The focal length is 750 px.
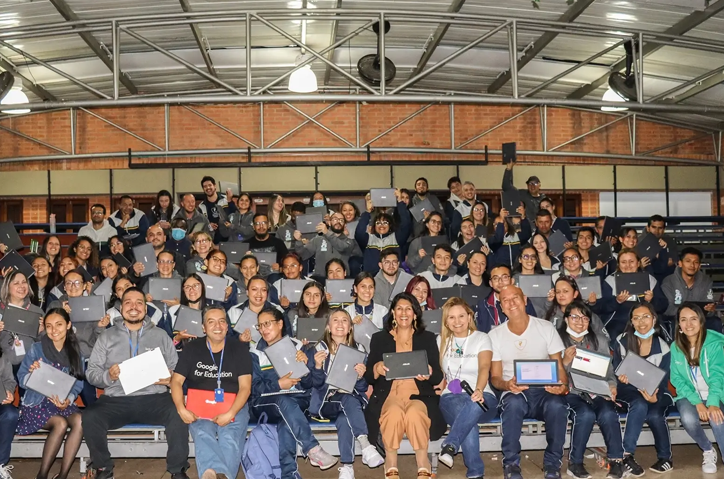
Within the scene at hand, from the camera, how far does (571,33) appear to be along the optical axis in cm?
976

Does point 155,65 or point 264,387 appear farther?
point 155,65

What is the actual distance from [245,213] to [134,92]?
5.07 m

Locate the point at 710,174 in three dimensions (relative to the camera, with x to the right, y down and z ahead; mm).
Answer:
(6449, -1199, 13998)

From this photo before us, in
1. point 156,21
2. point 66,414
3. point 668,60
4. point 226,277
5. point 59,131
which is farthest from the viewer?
point 59,131

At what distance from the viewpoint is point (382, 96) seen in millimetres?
8512

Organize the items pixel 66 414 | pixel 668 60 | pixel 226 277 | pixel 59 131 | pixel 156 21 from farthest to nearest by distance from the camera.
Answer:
pixel 59 131
pixel 668 60
pixel 156 21
pixel 226 277
pixel 66 414

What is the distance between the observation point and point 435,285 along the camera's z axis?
680cm

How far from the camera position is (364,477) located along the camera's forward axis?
17.1 ft

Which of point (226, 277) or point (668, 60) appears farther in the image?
point (668, 60)

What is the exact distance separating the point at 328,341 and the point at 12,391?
2.25m

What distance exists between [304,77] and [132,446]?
538 cm

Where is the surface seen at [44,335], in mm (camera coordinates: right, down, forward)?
(-2286, 690, 5317)

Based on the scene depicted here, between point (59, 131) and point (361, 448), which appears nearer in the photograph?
point (361, 448)

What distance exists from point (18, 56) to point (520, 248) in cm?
726

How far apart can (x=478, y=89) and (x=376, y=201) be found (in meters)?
5.65

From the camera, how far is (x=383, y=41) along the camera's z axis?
858cm

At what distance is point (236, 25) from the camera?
9.72 meters

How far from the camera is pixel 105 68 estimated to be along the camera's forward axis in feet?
36.7

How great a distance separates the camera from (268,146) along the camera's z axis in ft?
43.5

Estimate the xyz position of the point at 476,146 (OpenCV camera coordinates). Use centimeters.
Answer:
(206, -168, 1354)

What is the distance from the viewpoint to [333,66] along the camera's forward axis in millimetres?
8439

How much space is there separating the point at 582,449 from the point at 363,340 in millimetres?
1769
